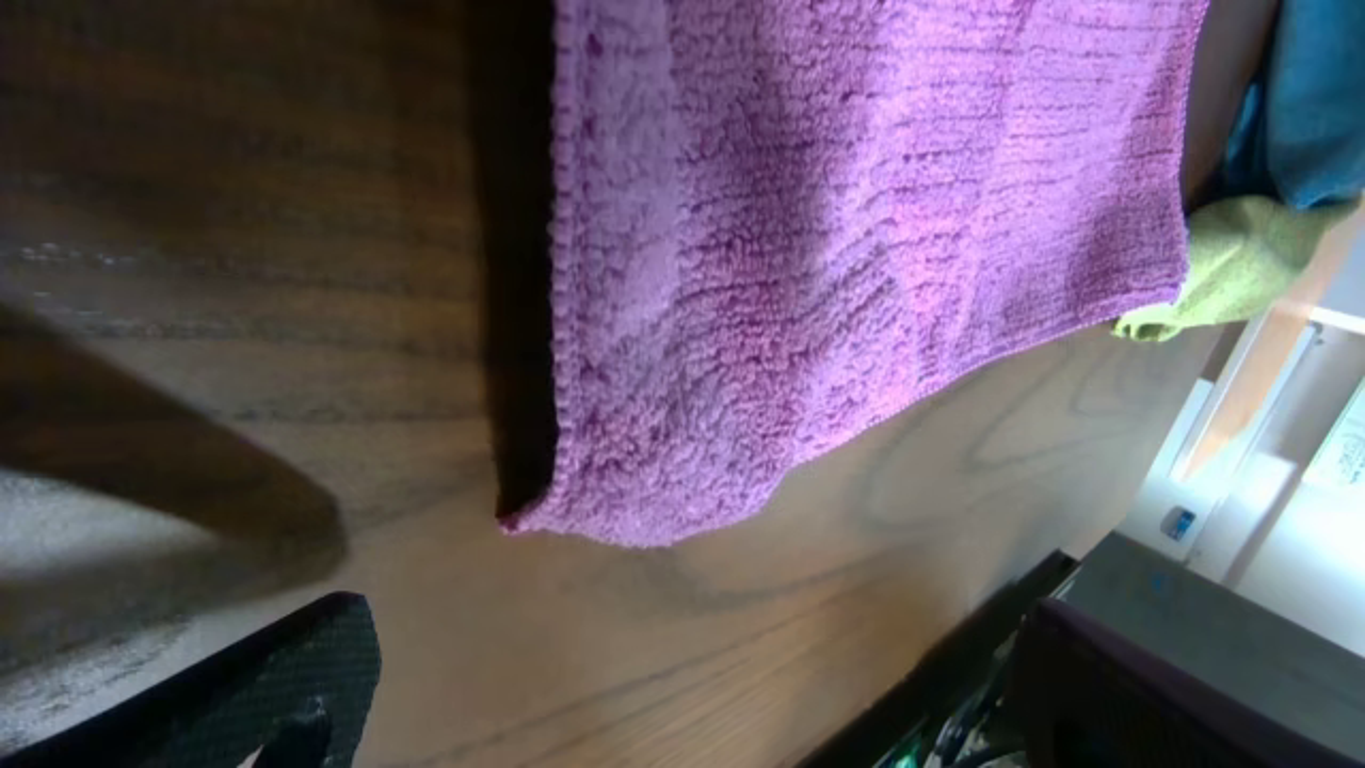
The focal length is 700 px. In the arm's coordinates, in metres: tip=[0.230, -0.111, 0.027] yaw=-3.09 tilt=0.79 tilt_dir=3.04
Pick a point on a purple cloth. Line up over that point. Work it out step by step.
Purple cloth: pixel (869, 173)
Where the gripper would land: (511, 486)
Offset right in the image ≈ 0.083 m
Offset up in the image ≈ 0.041 m
Image right, in the arm's axes = (cos(yaw), sin(yaw)) = (cos(-3.09), sin(-3.09)) = (-0.999, -0.052)
Image up, in the arm's axes = (-sin(yaw), cos(yaw)) = (0.052, -0.999)
Move = offset right × image right + offset up × image up = 0.083 × (-0.999, -0.052) + 0.041 × (0.052, -0.999) = (-0.081, -0.045) m
Target = tip + move = (0.230, -0.111) + (-0.081, -0.045) = (0.149, -0.156) m
Length of the move = √((-0.081)² + (-0.045)²) = 0.093 m
Lined up to begin with (within 0.02 m)? 0.093 ≥ 0.02, so no
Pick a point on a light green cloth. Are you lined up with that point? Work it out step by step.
Light green cloth: pixel (1253, 237)
Where the gripper would land: (511, 486)
Offset right in the image ≈ 0.432 m
Offset up in the image ≈ -0.049 m, ignoring height (the point only appears above the landing spot because of the viewpoint)
Image right, in the arm's axes = (cos(yaw), sin(yaw)) = (cos(-3.09), sin(-3.09)) = (-0.999, -0.052)
Image up, in the arm's axes = (-sin(yaw), cos(yaw)) = (0.052, -0.999)
Move = offset right × image right + offset up × image up = 0.432 × (-0.999, -0.052) + (-0.049) × (0.052, -0.999) = (-0.434, 0.026) m
Target = tip + move = (0.230, -0.111) + (-0.434, 0.026) = (-0.204, -0.085) m
Length of the move = √((-0.434)² + 0.026²) = 0.435 m
Lined up (within 0.02 m)? 0.435 ≥ 0.02, so no
